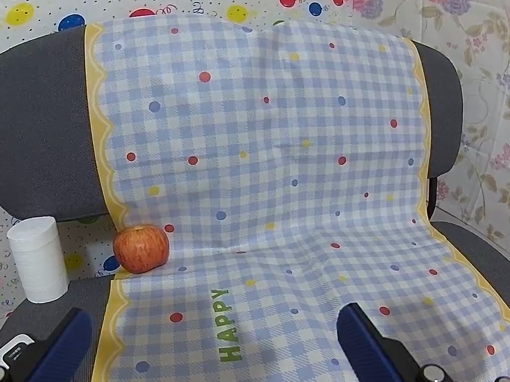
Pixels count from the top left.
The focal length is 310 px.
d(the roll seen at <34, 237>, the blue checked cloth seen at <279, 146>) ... 14 inches
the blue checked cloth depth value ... 17 inches
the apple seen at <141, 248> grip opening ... 3 inches
